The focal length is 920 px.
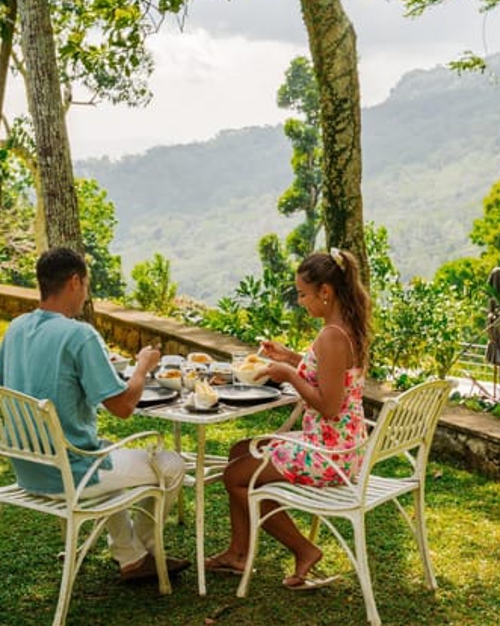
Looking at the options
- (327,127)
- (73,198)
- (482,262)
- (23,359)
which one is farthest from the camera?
(482,262)

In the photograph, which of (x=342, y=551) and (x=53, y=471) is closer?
(x=53, y=471)

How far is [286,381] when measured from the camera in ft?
11.4

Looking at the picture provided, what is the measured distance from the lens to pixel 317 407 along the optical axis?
3.40 meters

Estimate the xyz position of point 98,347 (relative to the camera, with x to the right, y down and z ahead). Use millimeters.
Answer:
(-519, 117, 3133)

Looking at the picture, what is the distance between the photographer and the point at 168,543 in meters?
4.14

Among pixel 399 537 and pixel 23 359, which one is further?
pixel 399 537

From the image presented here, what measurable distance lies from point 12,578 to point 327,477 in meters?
1.36

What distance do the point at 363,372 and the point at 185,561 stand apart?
108 cm

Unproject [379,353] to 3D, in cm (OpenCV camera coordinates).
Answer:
(99, 31, 705)

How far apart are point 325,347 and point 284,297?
516 centimetres

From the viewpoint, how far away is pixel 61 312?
326 centimetres

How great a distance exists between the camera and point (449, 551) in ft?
13.3

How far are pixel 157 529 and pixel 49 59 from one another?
3102mm

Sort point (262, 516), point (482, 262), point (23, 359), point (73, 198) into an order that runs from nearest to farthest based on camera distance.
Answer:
point (23, 359) → point (262, 516) → point (73, 198) → point (482, 262)

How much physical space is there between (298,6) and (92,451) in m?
4.66

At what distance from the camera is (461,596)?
3598mm

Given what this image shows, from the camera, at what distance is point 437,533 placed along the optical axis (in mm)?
4281

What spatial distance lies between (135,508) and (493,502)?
79.8 inches

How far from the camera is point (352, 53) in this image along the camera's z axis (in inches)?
257

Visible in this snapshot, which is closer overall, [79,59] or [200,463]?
[200,463]

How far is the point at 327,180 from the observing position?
6.67 m

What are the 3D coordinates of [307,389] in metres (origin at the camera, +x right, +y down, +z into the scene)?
(0.21, 0.28, 3.39)
